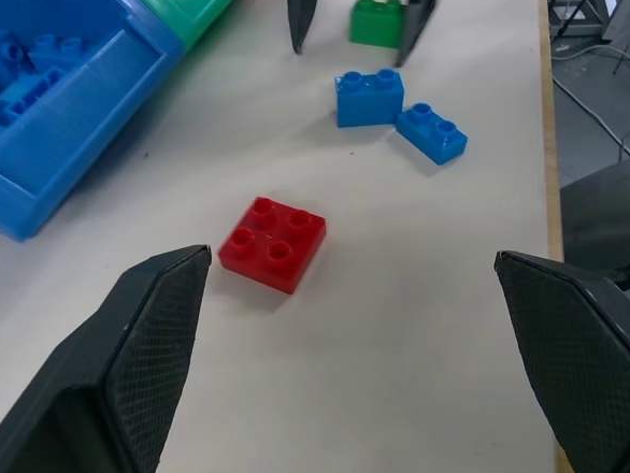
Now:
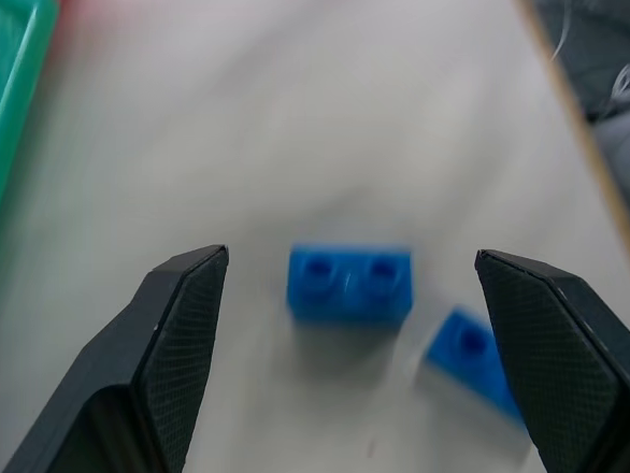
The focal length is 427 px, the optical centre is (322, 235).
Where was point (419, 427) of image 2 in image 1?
[398, 153]
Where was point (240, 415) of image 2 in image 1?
[307, 129]
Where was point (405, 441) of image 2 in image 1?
[388, 156]
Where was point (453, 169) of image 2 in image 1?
[470, 67]
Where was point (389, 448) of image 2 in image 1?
[378, 157]
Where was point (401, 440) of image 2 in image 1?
[385, 156]
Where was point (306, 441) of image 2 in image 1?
[336, 145]
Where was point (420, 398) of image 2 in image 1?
[404, 143]
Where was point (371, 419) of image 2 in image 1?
[373, 146]
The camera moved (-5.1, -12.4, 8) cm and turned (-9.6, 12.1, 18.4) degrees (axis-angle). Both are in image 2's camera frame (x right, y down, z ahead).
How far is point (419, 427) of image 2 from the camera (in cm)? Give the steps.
In image 1: (398, 153)
Lens distortion: small
Without the rotation = (398, 153) rotated by (9.6, -12.1, -18.4) degrees = (267, 71)
Disparity in y = 71 - 427 = -356 px
Pixels from centre = 71 - 235 = -164 px
Depth = (focal length * move down - pixels from centre * move ahead) / disparity = (427 * (-12.4) - (-164) * 8) / (-356) = (-5294.8 - (-1312)) / (-356) = -3982.8 / (-356) = 11.2 cm
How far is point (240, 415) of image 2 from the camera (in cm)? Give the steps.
In image 1: (307, 129)
Lens distortion: small
Without the rotation = (307, 129) rotated by (9.6, -12.1, -18.4) degrees = (164, 71)
Disparity in y = 71 - 415 = -344 px
Pixels from centre = 71 - 235 = -164 px
Depth = (focal length * move down - pixels from centre * move ahead) / disparity = (427 * (-12.4) - (-164) * 8) / (-344) = (-5294.8 - (-1312)) / (-344) = -3982.8 / (-344) = 11.6 cm
